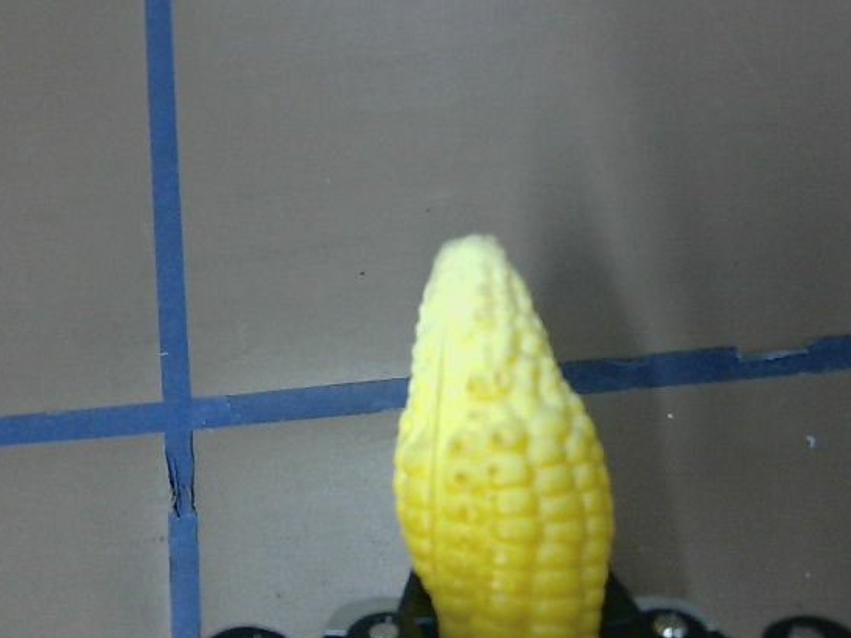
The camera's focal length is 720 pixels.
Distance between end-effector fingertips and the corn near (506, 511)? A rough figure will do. About 4 cm.
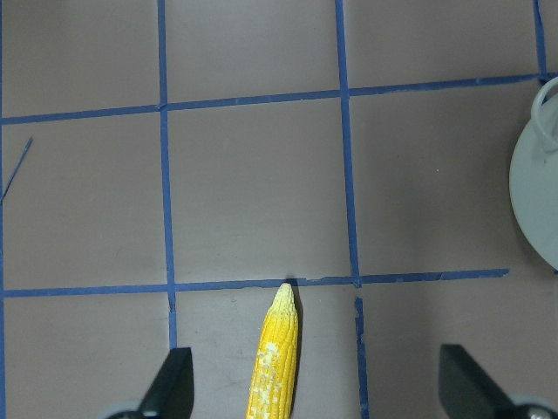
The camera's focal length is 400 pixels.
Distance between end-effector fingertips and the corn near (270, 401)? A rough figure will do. About 35 cm.
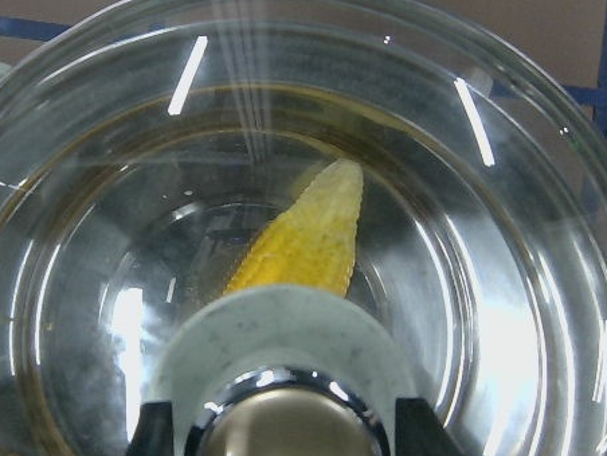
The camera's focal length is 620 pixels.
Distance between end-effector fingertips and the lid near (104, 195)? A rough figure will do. About 12 cm.
